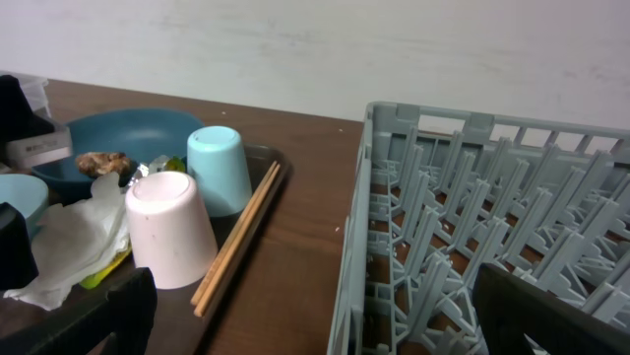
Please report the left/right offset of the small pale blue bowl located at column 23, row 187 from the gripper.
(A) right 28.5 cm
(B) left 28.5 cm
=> B
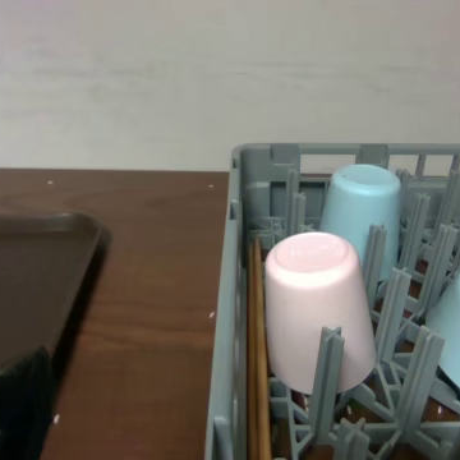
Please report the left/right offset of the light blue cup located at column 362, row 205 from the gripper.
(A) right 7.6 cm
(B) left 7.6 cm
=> A
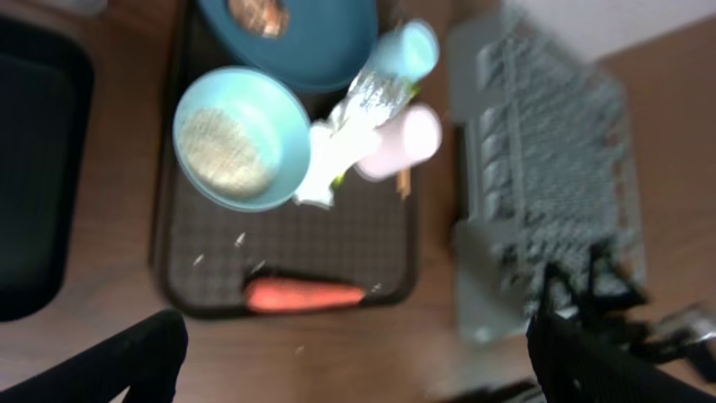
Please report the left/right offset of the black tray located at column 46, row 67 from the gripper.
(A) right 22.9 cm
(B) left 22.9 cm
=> B
